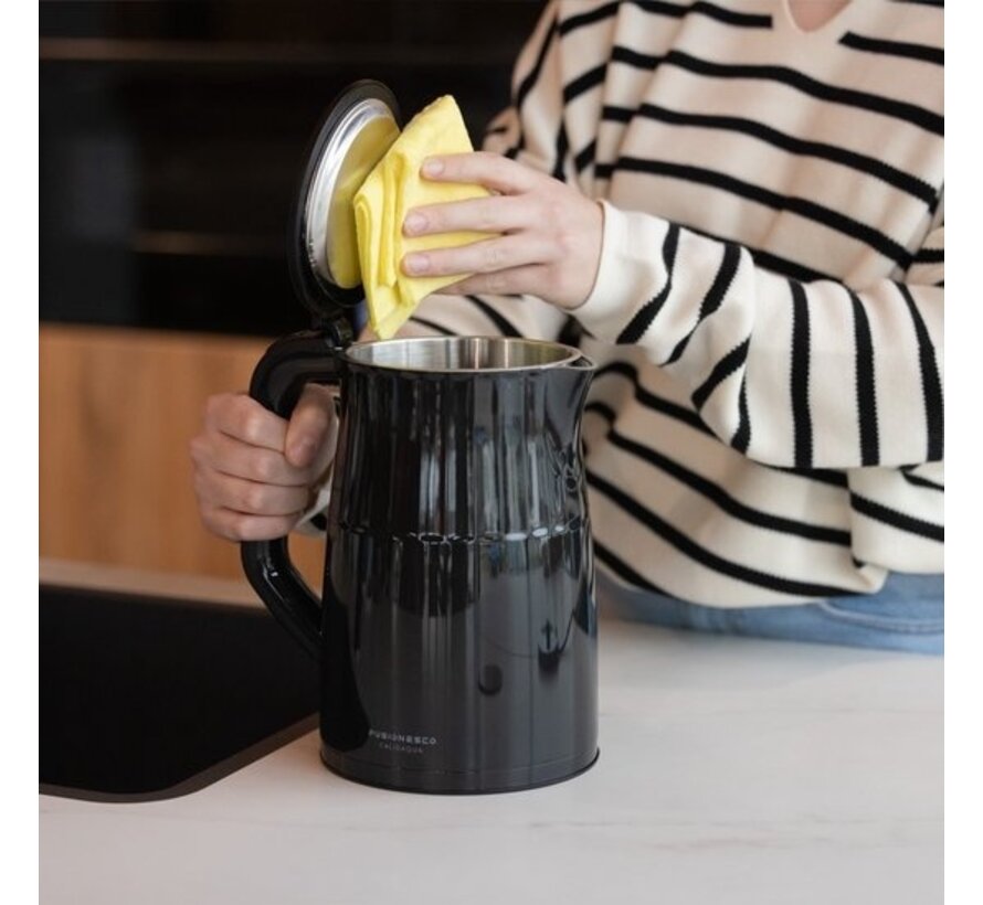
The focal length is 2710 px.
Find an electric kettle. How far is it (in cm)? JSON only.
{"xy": [435, 522], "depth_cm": 127.9}
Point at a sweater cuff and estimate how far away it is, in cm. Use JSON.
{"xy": [623, 269], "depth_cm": 144.1}
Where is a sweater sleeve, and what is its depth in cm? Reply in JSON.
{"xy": [782, 345], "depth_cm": 150.7}
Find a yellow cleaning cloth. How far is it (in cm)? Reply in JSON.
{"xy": [394, 208], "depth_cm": 132.3}
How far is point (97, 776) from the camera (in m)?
1.593
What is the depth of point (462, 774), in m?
1.300
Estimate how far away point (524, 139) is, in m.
1.780
